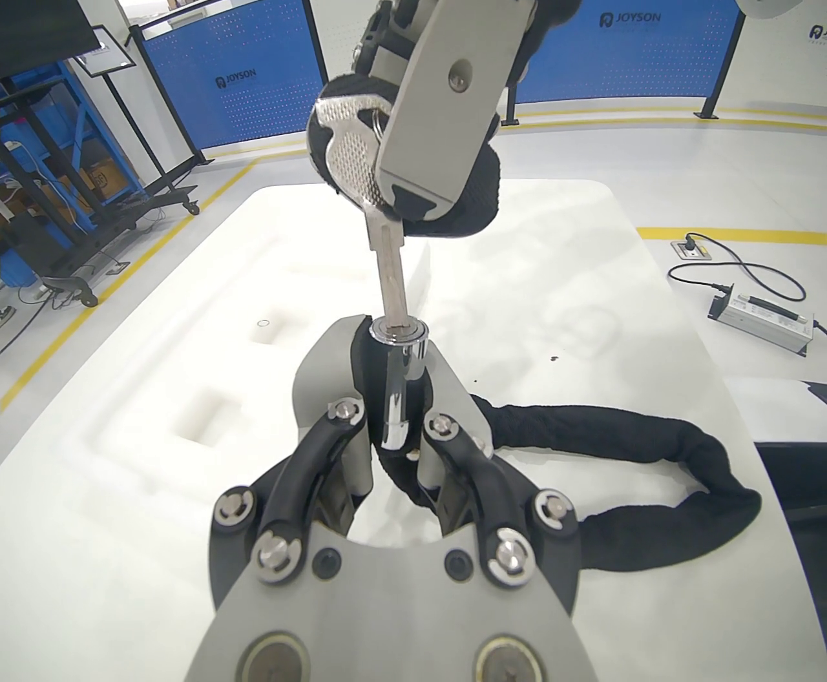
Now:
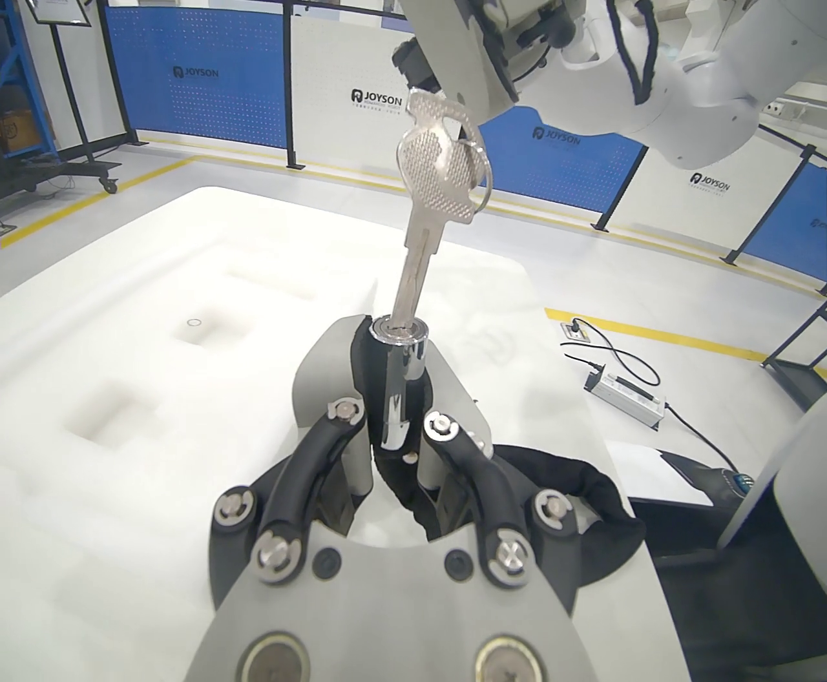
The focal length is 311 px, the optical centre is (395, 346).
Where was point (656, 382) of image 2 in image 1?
[801, 296]
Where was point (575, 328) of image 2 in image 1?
[690, 245]
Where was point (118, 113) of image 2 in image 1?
[182, 138]
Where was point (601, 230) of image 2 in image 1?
[708, 119]
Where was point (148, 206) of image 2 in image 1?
[227, 218]
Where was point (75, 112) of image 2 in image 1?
[147, 149]
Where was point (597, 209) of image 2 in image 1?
[699, 93]
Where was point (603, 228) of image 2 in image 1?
[711, 116]
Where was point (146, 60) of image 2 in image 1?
[191, 80]
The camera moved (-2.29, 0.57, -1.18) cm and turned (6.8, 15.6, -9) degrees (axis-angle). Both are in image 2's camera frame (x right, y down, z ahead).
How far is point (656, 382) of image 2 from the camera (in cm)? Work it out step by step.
In image 1: (801, 296)
Lens distortion: too large to triangulate
Depth by eye: about 135.4 cm
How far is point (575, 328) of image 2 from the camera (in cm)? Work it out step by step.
In image 1: (690, 245)
Lens distortion: too large to triangulate
Depth by eye: about 158.9 cm
